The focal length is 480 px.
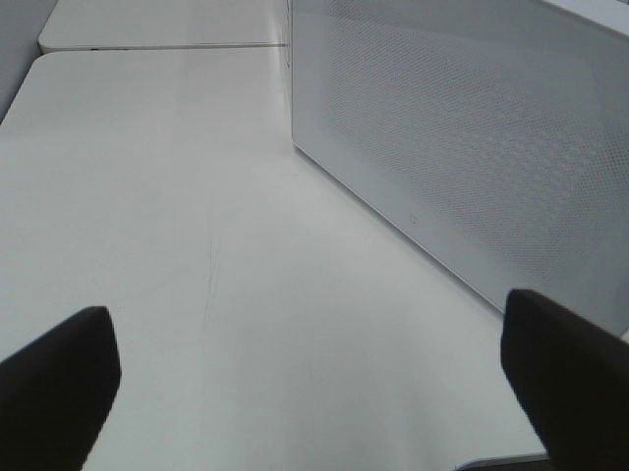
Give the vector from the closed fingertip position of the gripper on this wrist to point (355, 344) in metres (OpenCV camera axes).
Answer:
(0.036, 0.078, 0.286)

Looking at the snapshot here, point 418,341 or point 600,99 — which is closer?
point 600,99

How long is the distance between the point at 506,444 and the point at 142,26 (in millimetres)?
726

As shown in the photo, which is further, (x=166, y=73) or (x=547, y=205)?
(x=166, y=73)

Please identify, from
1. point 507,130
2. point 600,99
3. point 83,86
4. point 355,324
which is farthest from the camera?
point 83,86

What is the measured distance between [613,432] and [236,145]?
0.52 metres

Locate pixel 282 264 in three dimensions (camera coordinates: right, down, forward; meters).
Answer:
(-0.029, 0.048, 0.460)

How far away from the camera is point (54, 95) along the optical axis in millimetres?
632

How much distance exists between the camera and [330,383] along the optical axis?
1.261 feet

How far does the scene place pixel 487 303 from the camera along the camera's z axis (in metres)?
0.44

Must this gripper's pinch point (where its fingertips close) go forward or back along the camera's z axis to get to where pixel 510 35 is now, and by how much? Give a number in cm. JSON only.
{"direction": "forward", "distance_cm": 17.4}

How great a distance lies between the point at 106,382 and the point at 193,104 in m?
0.55

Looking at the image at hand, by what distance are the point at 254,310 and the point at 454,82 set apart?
0.813 feet

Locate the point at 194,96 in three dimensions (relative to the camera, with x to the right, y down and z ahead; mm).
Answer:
(-155, -154, 637)

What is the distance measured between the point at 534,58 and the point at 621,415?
0.26 m

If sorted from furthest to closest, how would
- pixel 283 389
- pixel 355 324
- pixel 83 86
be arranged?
pixel 83 86 → pixel 355 324 → pixel 283 389

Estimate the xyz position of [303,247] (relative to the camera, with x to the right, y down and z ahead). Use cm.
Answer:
(-0.9, 3.3, 47.4)

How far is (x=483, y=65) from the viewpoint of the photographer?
0.32 metres

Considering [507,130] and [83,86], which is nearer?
[507,130]

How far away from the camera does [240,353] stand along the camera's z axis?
0.40m

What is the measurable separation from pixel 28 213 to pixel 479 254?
1.439ft

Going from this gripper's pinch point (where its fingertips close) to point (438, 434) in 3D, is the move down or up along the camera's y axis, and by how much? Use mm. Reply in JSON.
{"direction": "down", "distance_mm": 131}

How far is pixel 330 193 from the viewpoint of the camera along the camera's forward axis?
1.717ft

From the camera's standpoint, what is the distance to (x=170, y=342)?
405 millimetres

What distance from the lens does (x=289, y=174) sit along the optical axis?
54.2cm

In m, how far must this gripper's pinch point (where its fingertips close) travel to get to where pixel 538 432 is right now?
0.05

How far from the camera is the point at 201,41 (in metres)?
0.73
